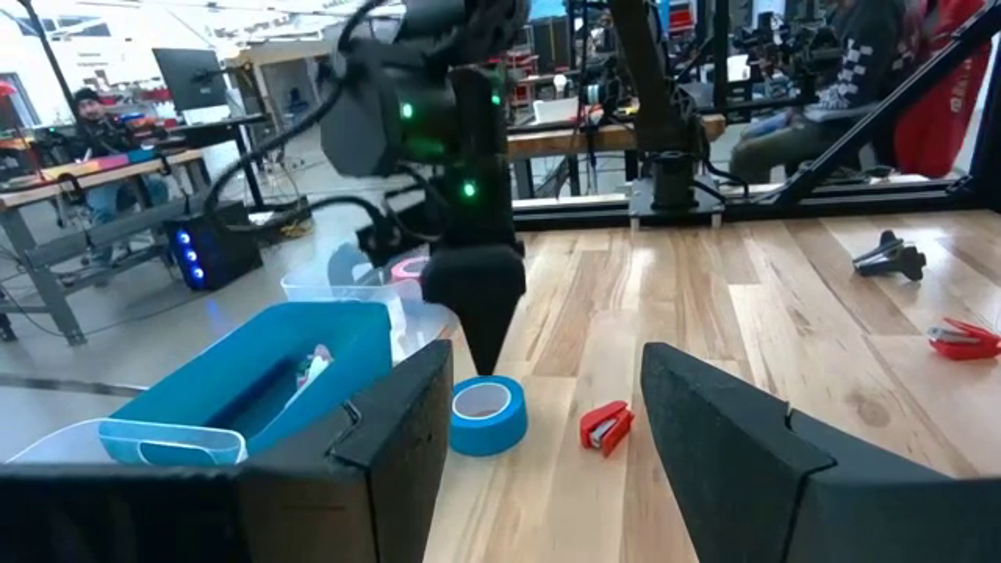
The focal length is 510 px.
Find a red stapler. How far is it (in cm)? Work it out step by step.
Pixel: (606, 423)
Edges: (585, 447), (623, 402)
Apparent span = √((623 − 585)² + (447 − 402)²) = 59 px
Real span ≈ 4.2 cm
Depth = focal length × real span / apparent span = 510 × 4.2 / 59 = 36.3 cm
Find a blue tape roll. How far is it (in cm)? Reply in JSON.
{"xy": [488, 398], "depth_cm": 37.8}
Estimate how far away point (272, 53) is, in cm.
457.5
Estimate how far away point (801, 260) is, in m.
0.570
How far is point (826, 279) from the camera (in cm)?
52.2
